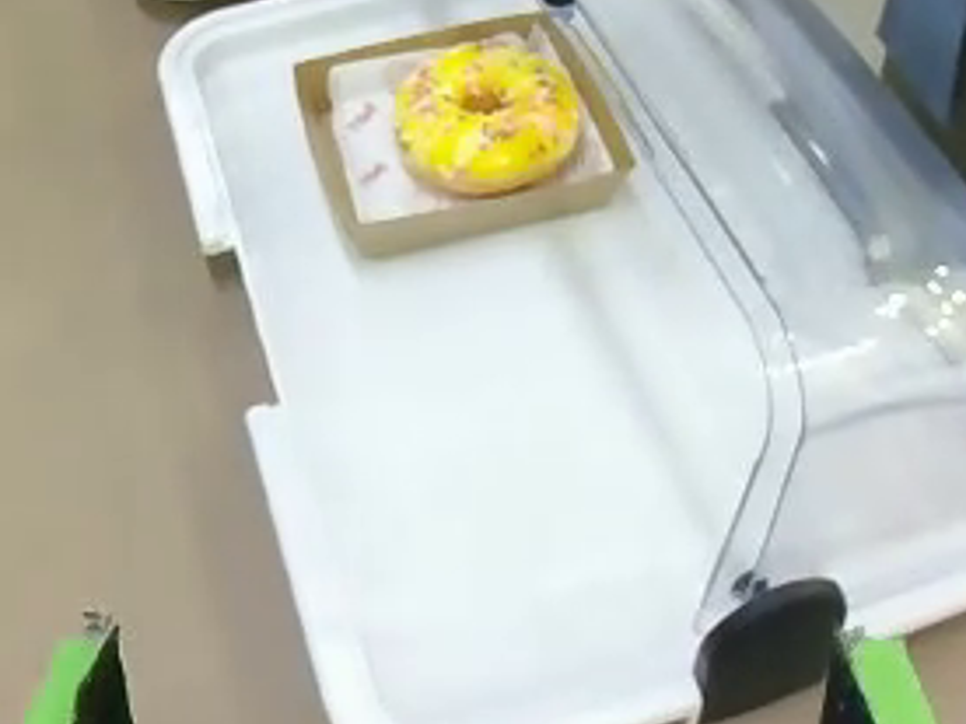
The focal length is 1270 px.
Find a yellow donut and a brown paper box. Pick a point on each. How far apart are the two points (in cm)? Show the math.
Yellow donut: pixel (481, 113), depth ≈ 62.9 cm
Brown paper box: pixel (544, 201), depth ≈ 60.6 cm
Offset in the image plane ≈ 5.4 cm
Depth offset = 62.9 - 60.6 = 2.3 cm
Distance = sqrt(offset in the image plane^2 + depth offset^2) = sqrt(5.4^2 + 2.3^2) = 5.9 cm
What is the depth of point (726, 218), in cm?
37.1
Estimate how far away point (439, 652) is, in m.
0.479
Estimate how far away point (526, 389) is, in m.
0.554
